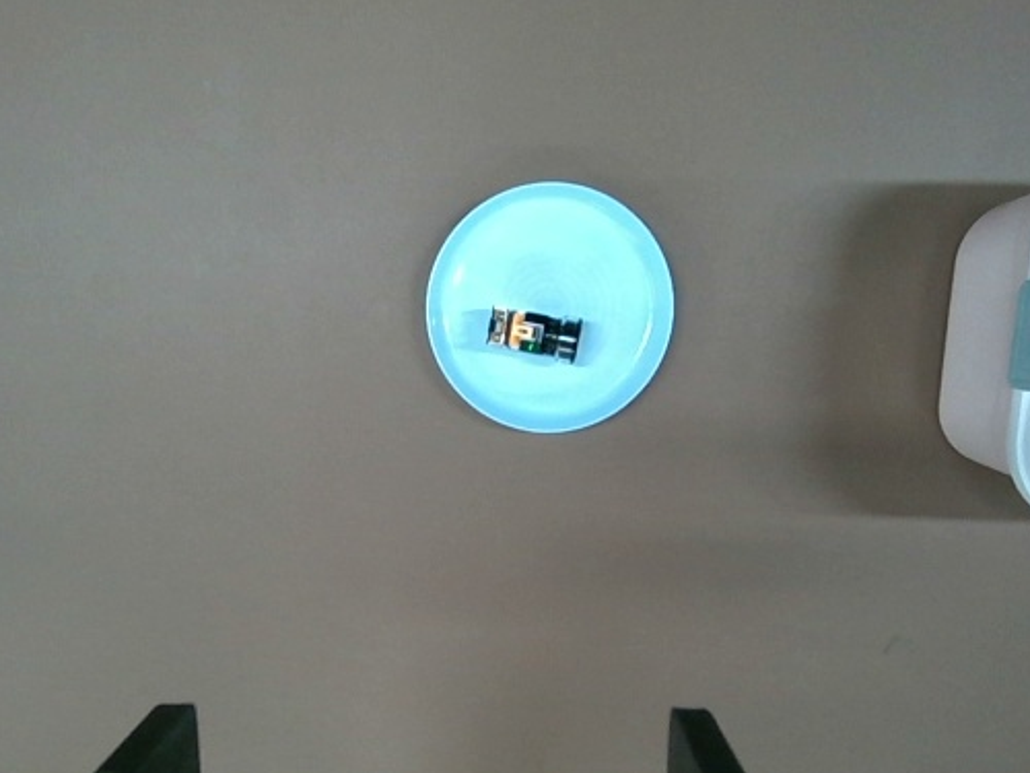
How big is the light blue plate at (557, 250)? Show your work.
True span ≈ 18.6 cm
Opposite edges: (550, 182), (550, 431)
Span in the image = 431 − 182 = 249 px
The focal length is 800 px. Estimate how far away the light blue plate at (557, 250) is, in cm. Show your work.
Distance from the camera = focal length × true span / span in the image = 800 × 18.6 / 249 = 59.8 cm
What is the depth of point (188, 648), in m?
0.67
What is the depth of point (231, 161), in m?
0.61
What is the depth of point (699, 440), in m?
0.63
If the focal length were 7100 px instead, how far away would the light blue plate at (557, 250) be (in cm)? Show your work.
Distance from the camera = focal length × true span / span in the image = 7100 × 18.6 / 249 = 530.4 cm
